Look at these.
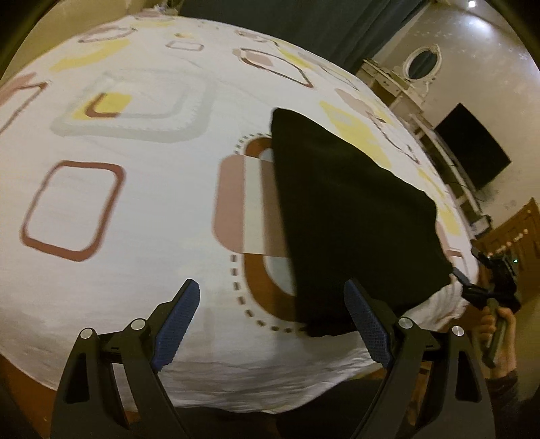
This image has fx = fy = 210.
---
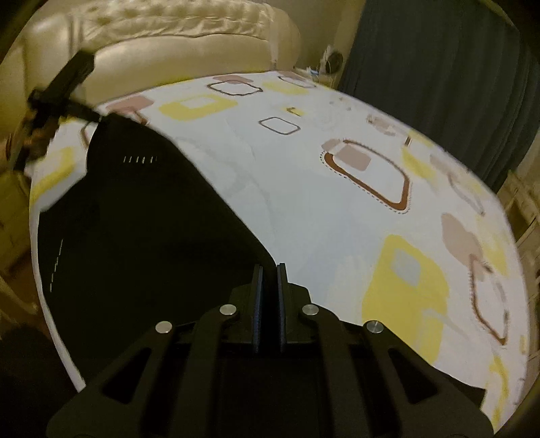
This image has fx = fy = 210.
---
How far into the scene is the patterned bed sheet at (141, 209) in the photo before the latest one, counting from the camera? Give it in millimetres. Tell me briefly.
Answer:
About 145 millimetres.
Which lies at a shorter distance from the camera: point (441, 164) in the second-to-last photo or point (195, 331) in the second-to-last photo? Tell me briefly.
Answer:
point (195, 331) in the second-to-last photo
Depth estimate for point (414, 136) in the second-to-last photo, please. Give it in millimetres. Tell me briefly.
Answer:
Estimated at 1566 millimetres.
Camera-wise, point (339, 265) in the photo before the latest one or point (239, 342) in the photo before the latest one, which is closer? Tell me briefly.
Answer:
Point (239, 342) in the photo before the latest one is closer to the camera.
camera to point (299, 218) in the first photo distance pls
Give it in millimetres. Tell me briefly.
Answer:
Its depth is about 194 millimetres.
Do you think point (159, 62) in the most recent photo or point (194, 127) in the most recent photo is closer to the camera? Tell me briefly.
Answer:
It looks like point (194, 127) in the most recent photo is nearer.
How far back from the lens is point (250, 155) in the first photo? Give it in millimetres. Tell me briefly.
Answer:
I'd estimate 230 millimetres.
